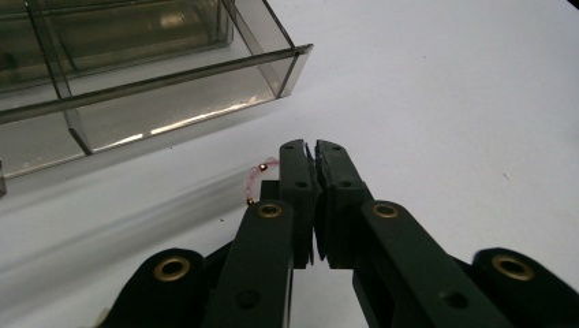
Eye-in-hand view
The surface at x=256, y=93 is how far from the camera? It's 11 cm away.
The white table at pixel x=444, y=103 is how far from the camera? It's 20 cm away.
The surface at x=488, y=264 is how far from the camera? It's 6 cm away.
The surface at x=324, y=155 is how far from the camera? It's 10 cm away.
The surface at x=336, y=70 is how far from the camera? It's 19 cm away.
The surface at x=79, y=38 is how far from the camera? It's 13 cm away.
